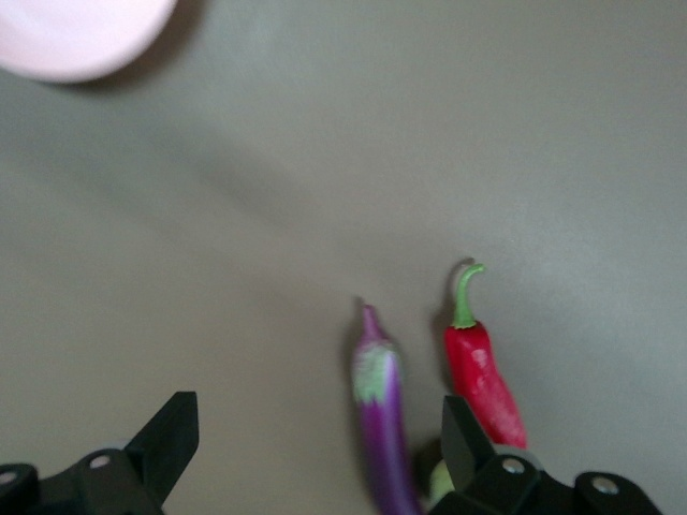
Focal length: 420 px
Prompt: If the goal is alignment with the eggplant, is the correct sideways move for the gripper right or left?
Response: right

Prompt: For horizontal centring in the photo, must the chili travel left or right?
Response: left

